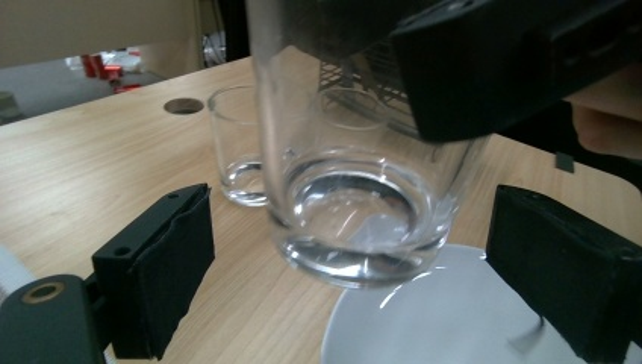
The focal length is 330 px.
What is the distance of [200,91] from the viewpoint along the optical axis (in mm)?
461

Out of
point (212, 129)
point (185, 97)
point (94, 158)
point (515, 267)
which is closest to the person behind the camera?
point (515, 267)

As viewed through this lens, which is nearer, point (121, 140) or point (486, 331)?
point (486, 331)

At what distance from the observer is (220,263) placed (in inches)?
9.40

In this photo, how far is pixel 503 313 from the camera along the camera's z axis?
228 mm

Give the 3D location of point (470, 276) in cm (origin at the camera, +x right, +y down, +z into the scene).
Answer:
(10.9, 6.9, 23.9)

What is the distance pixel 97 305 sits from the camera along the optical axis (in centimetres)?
7.5

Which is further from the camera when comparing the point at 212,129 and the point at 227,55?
the point at 227,55

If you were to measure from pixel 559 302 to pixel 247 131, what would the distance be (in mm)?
203

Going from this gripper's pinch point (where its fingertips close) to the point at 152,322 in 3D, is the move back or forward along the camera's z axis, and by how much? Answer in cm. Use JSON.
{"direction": "back", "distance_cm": 3.3}

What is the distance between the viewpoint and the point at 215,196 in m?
0.29

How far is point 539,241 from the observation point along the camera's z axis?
94 mm

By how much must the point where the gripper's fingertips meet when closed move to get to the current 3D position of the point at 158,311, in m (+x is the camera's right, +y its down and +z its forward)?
(-0.051, 0.026, -0.030)

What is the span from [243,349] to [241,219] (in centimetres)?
10.9

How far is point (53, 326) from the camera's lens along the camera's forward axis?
2.37 inches

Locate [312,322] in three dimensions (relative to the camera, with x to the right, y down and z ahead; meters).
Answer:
(-0.005, 0.090, 0.211)

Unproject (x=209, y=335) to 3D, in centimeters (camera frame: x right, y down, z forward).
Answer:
(-6.6, 9.2, 19.6)

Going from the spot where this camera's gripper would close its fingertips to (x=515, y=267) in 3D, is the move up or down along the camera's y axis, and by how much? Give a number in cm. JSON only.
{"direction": "down", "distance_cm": 2.0}

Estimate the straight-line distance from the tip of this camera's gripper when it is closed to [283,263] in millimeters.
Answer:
147

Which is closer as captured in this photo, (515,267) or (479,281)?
(515,267)

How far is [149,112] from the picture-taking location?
0.40m

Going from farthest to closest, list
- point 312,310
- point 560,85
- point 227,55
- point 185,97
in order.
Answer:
point 227,55 → point 185,97 → point 312,310 → point 560,85

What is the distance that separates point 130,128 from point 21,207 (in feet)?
0.45

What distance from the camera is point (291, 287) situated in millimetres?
230

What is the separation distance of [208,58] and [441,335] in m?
2.25

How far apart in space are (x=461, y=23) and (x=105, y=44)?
1.78 meters

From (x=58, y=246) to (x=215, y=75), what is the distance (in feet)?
1.16
